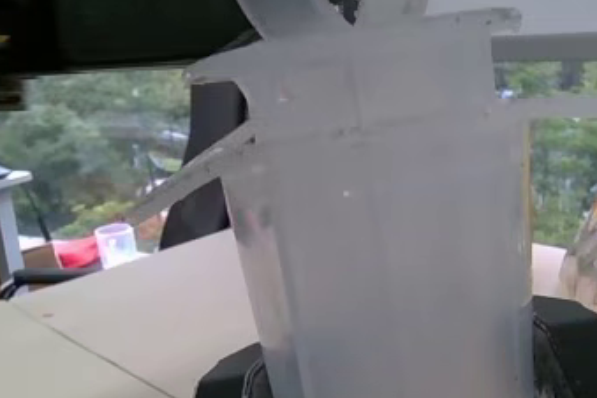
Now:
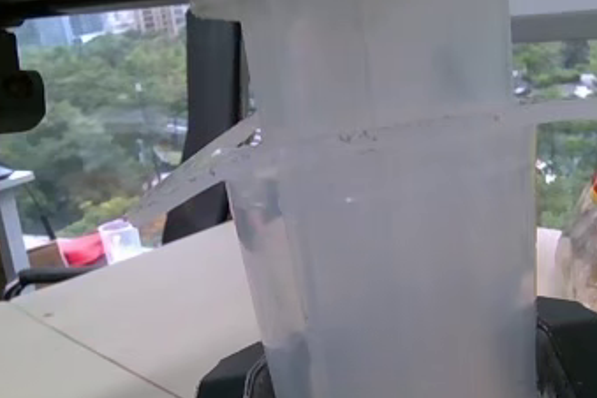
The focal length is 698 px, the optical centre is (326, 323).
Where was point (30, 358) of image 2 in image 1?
[28, 358]
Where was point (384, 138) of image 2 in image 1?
moved
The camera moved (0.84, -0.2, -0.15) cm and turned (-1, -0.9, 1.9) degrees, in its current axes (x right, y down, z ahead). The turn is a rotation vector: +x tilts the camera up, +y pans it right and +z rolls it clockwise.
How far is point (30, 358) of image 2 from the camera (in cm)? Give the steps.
Match in image 1: (28, 358)
Lens distortion: small
Corrected for the turn = (28, 358) rotated by (1, 0.9, -1.9) degrees = (42, 355)
Parallax in x = 42 - 30 = 12 px
Pixels from centre = 42 - 326 = -284 px
Depth = (focal length * move right - pixels from centre * move ahead) / parallax = (698 * 0.84 - (-284) * (-0.15)) / 12 = (586.32 - 42.6) / 12 = 543.72 / 12 = 45.3 cm
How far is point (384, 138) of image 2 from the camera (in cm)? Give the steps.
Match in image 1: it moved, so can't triangulate
Depth by eye ~ 7.0 cm
